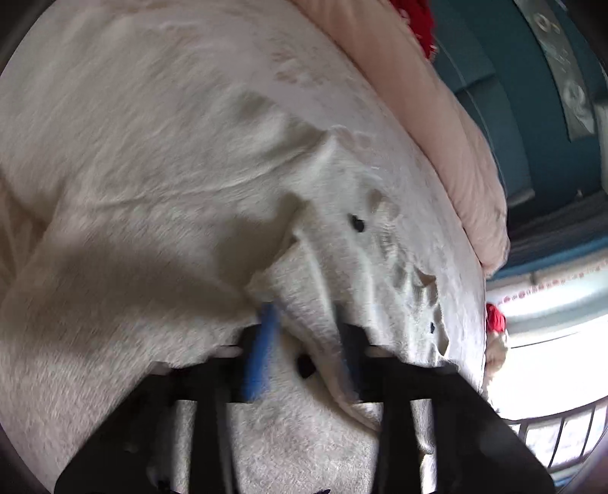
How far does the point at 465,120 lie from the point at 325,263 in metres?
0.995

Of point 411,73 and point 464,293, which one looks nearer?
point 411,73

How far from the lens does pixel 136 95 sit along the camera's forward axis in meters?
0.097

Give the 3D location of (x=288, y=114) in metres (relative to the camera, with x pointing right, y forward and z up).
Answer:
(-0.012, 0.190, 0.121)

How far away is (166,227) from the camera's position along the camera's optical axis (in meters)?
0.104

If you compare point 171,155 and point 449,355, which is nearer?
point 171,155

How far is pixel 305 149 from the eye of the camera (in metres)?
0.193

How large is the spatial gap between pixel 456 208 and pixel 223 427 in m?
0.890

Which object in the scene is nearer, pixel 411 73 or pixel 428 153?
pixel 411 73

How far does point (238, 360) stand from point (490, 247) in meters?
1.275

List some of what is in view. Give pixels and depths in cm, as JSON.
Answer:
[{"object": "dark button", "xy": [357, 223], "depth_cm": 21.9}]

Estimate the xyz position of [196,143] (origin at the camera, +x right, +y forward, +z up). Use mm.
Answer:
(-65, 124, 64)

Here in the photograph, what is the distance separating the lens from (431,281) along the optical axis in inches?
12.80

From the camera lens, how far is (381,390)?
0.207ft

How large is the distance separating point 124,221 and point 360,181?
0.739ft

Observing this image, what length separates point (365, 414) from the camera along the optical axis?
0.156 m

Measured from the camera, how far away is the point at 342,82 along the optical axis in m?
0.308

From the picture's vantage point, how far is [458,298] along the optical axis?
0.481 m
